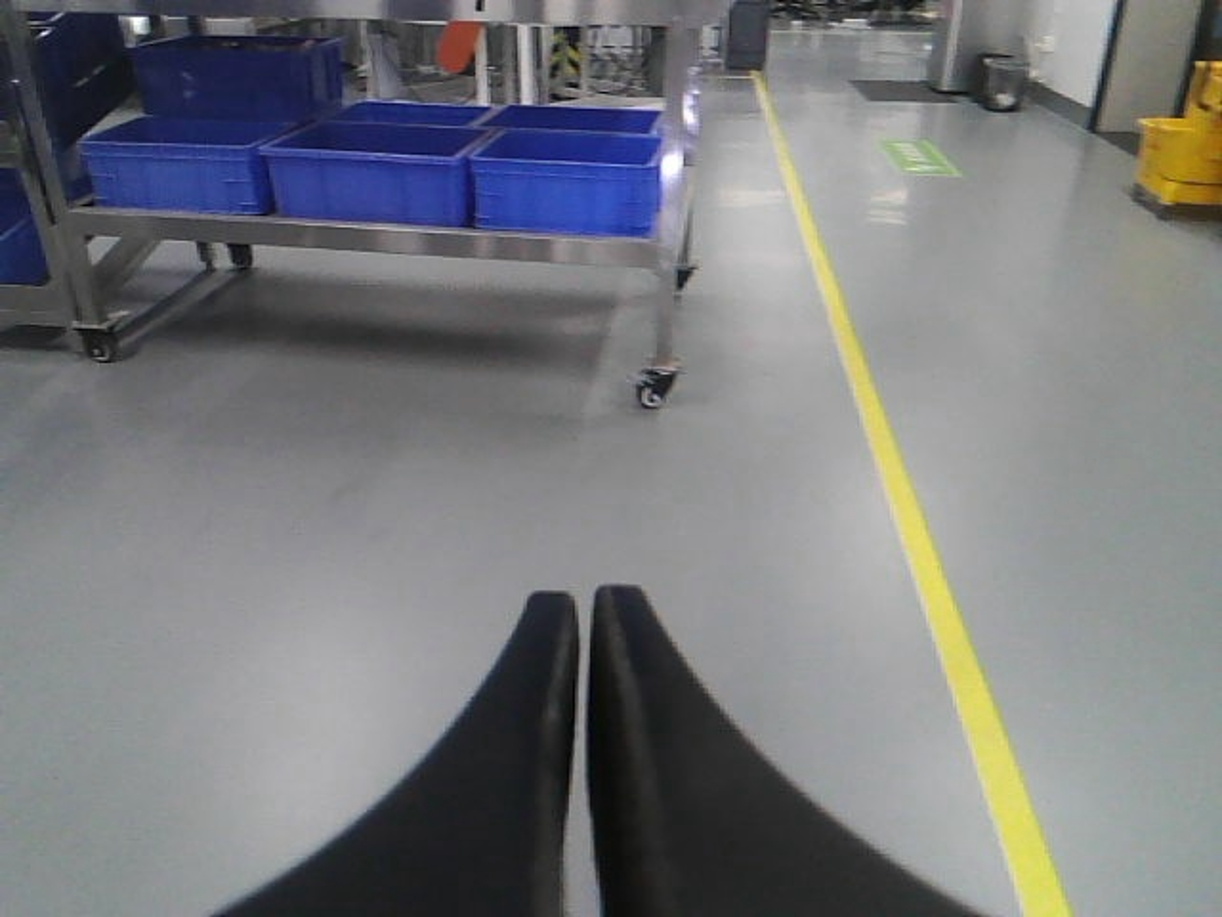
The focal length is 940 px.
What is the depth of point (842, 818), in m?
1.22
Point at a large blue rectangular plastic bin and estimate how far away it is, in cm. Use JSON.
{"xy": [541, 180], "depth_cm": 205.2}
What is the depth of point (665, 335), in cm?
212.9
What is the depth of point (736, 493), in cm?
187.9
